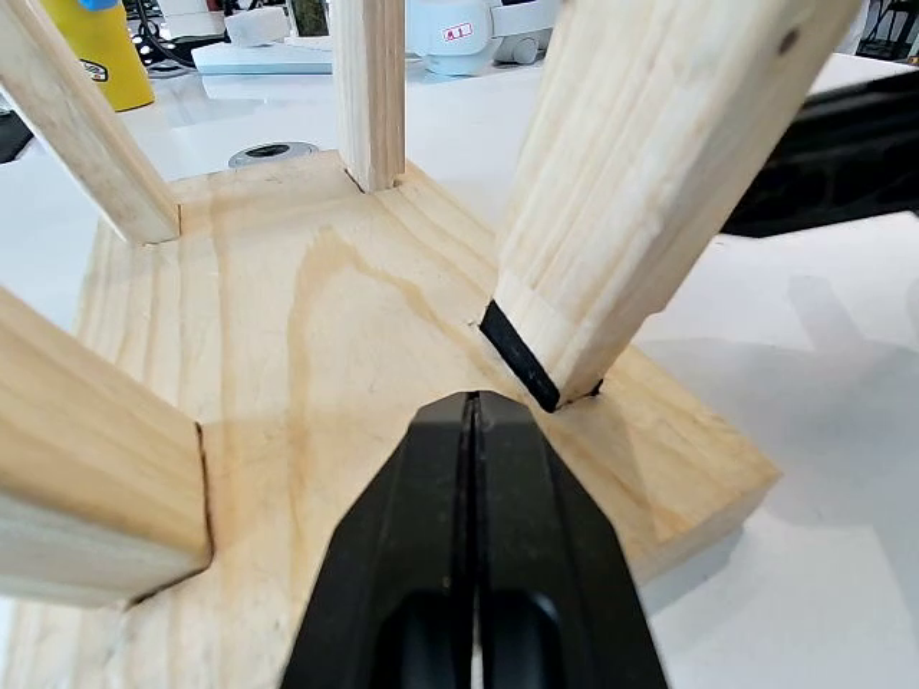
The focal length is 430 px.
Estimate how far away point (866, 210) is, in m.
0.104
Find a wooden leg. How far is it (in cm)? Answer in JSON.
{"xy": [671, 96], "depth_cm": 6.1}
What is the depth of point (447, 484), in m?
0.067
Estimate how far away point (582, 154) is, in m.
0.076
